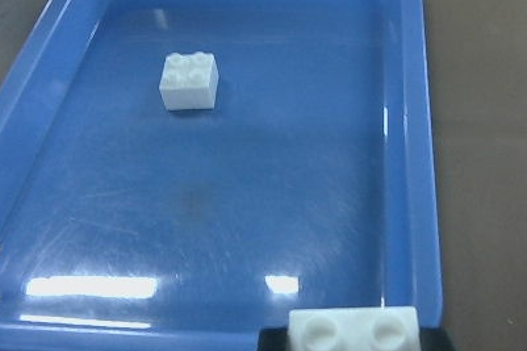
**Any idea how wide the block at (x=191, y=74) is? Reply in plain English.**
Just about 0.036 meters.

